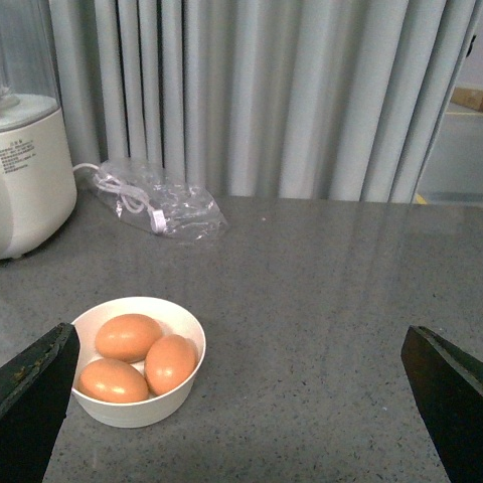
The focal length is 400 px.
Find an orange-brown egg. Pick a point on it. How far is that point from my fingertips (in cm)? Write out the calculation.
Where the fingertips would meet: pixel (232, 336), depth ~ 10.0 cm
Orange-brown egg: pixel (110, 381), depth ~ 29.7 cm
Forward = object depth - fingertip depth = 29.7 - 10.0 = 19.7 cm
Right of the fingertips ~ -7.5 cm
Down from the fingertips ~ 7.8 cm
Total distance = sqrt(forward**2 + right**2 + down**2) = sqrt(19.7**2 + (-7.5)**2 + 7.8**2) = 22.5 cm
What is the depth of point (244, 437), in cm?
30.3
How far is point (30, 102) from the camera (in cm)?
52.8
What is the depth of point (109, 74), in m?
0.64
